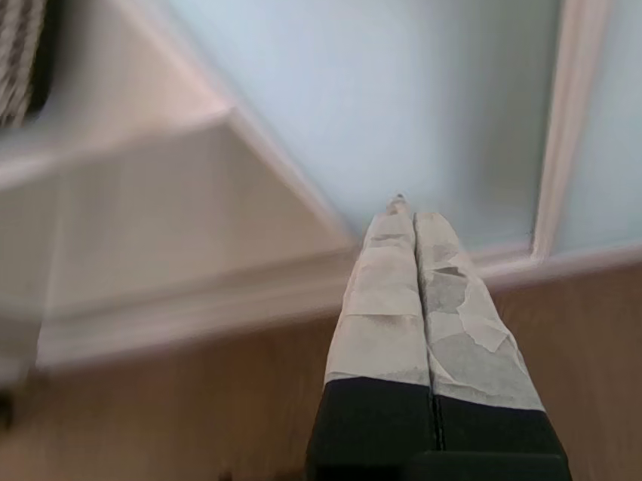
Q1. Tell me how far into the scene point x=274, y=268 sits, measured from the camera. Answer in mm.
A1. 993

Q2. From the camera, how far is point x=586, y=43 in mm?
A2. 341

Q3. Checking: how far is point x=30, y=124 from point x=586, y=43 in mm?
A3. 605

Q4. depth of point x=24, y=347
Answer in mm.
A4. 1098

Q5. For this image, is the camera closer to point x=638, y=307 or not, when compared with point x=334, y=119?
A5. nope

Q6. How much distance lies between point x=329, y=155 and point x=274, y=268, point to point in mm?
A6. 488

